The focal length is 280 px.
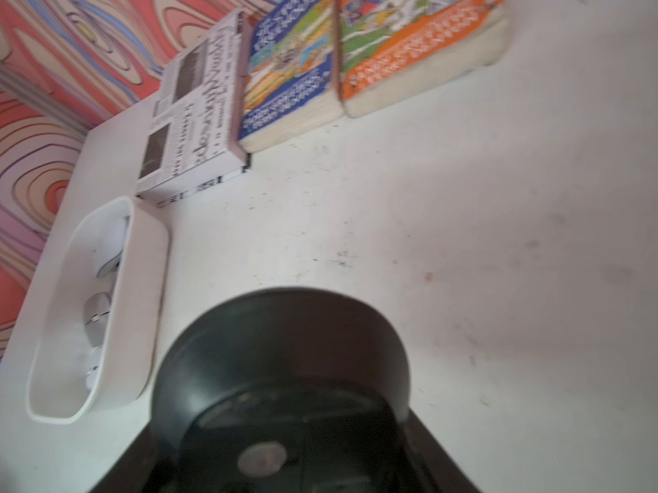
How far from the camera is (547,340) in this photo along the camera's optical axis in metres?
0.187

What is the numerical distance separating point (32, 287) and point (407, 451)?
2.620ft

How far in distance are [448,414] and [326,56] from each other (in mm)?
312

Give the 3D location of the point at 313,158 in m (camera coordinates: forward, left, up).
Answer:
(0.308, 0.019, 0.089)

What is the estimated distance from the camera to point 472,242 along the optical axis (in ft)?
0.723

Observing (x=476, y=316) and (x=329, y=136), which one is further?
(x=329, y=136)

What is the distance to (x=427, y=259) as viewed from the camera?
229mm

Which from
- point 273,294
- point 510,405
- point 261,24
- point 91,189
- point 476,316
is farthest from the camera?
point 91,189

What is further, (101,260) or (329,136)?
(101,260)

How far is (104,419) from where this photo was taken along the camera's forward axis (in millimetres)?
313

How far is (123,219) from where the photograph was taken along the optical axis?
36.1 cm

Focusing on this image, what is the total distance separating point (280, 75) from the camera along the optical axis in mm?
333

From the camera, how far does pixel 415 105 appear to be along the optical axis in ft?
0.909

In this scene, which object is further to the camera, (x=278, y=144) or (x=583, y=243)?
(x=278, y=144)

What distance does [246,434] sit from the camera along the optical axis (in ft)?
0.191

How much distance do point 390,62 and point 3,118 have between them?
84.9cm

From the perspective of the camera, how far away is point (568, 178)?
211mm

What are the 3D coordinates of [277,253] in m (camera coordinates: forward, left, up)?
(0.287, 0.055, -0.006)

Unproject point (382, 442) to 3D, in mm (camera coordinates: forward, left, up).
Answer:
(68, -12, -42)

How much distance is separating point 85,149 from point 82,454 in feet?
2.129

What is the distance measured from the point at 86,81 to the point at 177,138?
1.441 ft

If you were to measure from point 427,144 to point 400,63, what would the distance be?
7.3cm

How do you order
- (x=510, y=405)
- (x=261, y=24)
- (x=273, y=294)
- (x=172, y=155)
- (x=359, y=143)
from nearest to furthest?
(x=273, y=294) < (x=510, y=405) < (x=359, y=143) < (x=172, y=155) < (x=261, y=24)
